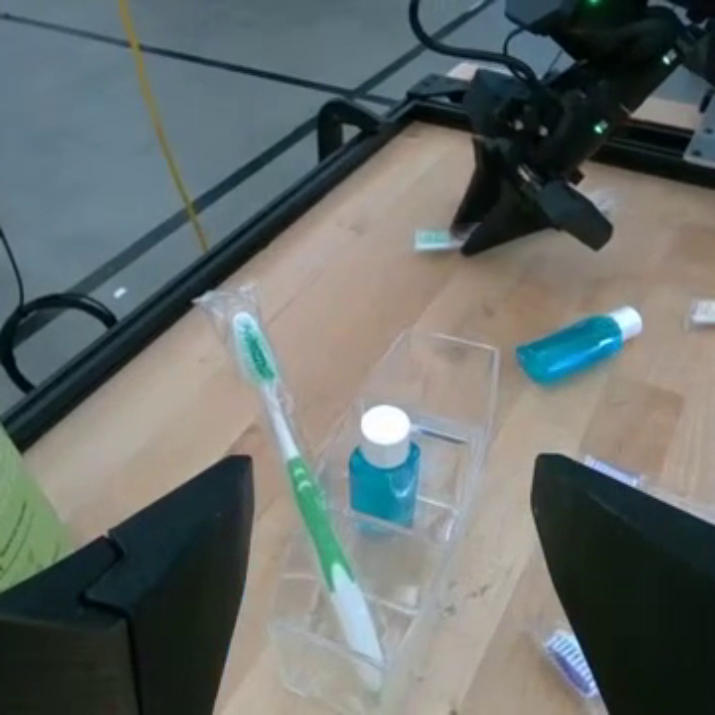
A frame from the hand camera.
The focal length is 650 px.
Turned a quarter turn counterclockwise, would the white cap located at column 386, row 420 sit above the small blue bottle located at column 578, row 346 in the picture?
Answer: No.
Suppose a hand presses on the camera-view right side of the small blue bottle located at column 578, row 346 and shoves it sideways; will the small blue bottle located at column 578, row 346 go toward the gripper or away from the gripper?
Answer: Toward the gripper.
